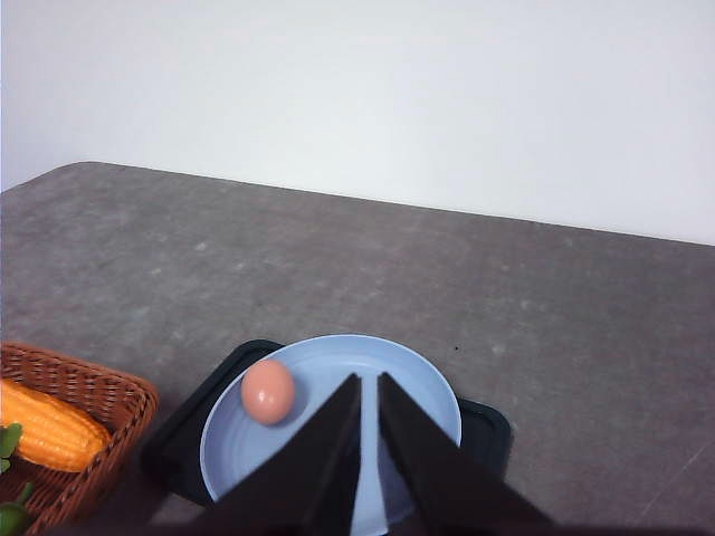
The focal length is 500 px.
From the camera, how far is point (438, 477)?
0.077m

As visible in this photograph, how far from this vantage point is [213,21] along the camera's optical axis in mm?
735

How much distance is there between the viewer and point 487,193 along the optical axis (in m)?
0.732

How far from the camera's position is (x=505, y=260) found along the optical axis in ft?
2.106

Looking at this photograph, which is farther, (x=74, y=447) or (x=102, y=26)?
(x=102, y=26)

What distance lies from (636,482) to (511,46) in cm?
49.3

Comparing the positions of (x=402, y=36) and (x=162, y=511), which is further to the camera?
(x=402, y=36)

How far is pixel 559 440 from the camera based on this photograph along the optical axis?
1.356ft

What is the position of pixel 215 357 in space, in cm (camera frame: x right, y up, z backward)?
(-15.2, -9.1, -50.5)

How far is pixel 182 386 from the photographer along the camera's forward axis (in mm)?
473

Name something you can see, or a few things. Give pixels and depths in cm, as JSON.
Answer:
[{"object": "plate", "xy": [419, 385], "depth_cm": 43.6}, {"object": "corn cob", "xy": [50, 427], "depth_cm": 36.8}, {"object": "basket", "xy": [95, 391], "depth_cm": 40.6}, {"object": "tray", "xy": [180, 441], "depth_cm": 41.8}, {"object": "egg", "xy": [269, 391], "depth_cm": 40.9}]

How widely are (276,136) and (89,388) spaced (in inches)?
19.90

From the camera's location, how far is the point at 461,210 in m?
0.759

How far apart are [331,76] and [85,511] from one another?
1.947ft

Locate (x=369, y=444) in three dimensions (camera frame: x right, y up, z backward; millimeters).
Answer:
(0, -40, -115)

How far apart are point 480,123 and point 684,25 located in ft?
0.799

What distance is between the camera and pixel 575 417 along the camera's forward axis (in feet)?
1.421

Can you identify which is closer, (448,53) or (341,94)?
(448,53)
